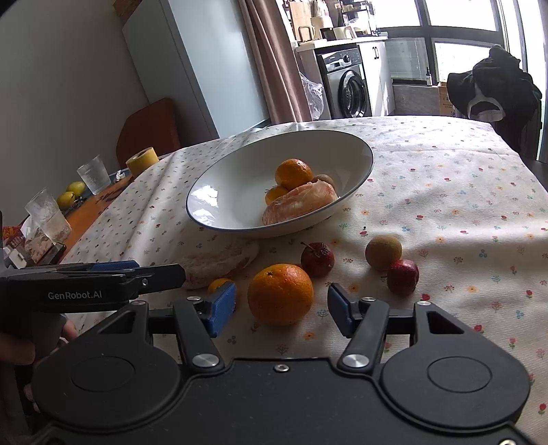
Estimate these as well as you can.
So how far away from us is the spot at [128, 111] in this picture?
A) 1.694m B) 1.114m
B
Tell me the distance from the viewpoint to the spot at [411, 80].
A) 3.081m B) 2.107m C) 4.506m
B
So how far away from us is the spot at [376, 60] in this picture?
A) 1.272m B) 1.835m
B
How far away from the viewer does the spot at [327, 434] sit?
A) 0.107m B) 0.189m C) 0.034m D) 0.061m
C
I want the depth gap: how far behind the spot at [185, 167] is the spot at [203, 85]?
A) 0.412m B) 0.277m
A
